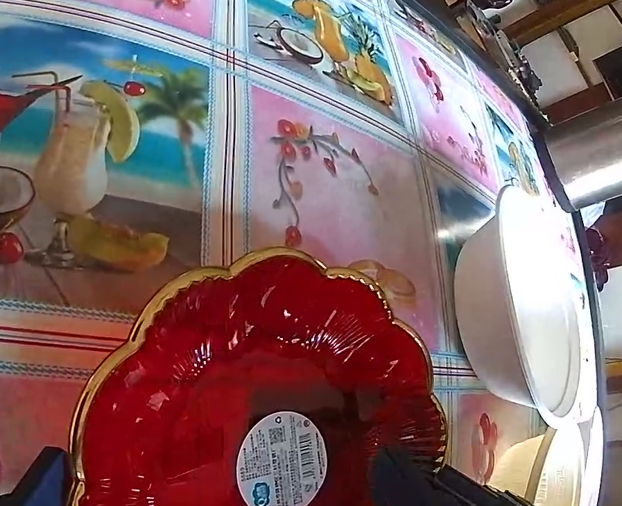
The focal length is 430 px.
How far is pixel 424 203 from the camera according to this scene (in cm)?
27.4

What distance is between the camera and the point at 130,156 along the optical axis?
0.503 ft

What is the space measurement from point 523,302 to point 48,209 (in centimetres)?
31.2

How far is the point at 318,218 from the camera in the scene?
20.6 cm

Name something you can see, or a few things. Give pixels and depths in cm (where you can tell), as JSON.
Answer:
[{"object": "white bowl", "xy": [520, 310]}, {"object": "small red scalloped plate", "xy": [256, 470], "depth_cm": 14.6}]

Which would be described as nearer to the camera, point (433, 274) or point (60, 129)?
point (60, 129)

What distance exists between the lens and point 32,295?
0.115 m

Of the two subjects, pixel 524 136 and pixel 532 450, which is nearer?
pixel 532 450

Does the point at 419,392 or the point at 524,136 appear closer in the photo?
the point at 419,392

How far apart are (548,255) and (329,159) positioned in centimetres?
18.9

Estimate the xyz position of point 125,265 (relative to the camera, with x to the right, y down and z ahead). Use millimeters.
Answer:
(-64, 3, 139)

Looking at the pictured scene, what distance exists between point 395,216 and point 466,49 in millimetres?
358

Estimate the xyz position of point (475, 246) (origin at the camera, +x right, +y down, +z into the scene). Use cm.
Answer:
(9.9, -0.7, 24.4)

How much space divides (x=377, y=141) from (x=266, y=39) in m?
0.091

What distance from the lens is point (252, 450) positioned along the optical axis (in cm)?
14.8

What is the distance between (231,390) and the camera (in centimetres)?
14.9

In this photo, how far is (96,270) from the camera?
0.431 feet

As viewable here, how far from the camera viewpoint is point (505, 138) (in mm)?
448
